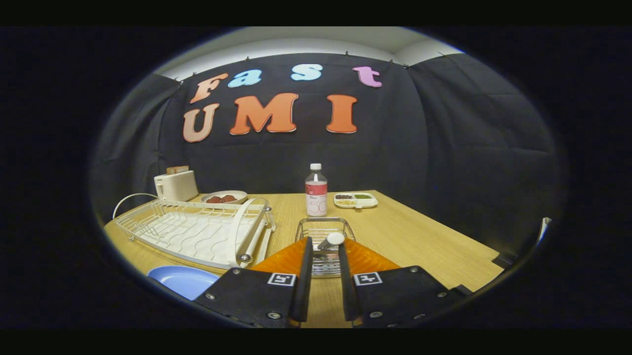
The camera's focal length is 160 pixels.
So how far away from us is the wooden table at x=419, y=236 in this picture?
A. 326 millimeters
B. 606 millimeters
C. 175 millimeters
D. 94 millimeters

A

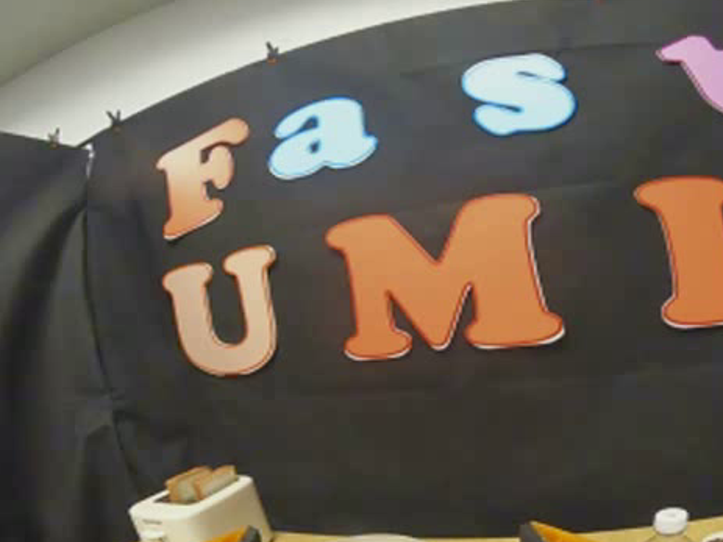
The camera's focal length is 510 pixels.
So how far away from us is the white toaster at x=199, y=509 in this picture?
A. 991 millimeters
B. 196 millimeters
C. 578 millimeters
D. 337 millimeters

C

